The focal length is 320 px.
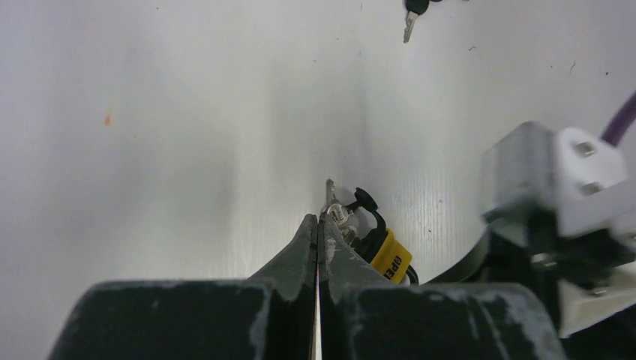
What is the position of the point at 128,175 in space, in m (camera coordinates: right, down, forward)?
(-0.141, -0.004, 0.233)

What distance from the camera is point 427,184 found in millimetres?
301

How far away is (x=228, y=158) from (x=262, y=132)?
3.4 centimetres

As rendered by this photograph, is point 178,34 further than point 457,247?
No

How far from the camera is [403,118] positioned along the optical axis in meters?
0.298

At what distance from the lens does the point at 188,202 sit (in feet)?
0.797

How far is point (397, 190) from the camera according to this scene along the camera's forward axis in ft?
0.957

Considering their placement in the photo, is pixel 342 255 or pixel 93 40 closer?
pixel 342 255

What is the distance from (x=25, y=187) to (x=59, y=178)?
0.020m

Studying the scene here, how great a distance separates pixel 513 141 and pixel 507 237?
0.122 feet

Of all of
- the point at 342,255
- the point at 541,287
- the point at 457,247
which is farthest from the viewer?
the point at 457,247

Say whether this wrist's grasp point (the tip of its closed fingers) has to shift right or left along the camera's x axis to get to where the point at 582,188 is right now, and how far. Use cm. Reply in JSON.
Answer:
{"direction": "right", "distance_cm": 8.2}

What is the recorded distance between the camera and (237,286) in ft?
0.111

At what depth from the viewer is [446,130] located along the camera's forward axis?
310 mm

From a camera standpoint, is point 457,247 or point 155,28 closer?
point 155,28

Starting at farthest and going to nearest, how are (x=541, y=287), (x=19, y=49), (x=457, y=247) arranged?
(x=457, y=247) → (x=19, y=49) → (x=541, y=287)

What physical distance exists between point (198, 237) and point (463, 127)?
0.261 m

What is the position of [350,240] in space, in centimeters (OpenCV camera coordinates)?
(2.3, 5.0, 27.4)

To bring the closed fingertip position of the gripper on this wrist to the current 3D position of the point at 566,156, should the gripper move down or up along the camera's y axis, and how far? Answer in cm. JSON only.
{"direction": "up", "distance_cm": 2.7}

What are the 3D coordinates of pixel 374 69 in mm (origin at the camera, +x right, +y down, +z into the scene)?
(46, -101, 293)

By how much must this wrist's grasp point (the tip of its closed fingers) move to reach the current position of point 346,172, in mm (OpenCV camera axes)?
(22, -26, 130)

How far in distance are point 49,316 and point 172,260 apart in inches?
3.24

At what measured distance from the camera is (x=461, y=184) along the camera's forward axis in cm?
31.1

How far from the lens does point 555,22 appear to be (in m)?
0.360

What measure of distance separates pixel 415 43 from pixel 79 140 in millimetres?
291

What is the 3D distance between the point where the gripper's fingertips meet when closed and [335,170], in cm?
13.1

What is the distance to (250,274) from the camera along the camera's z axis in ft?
0.826
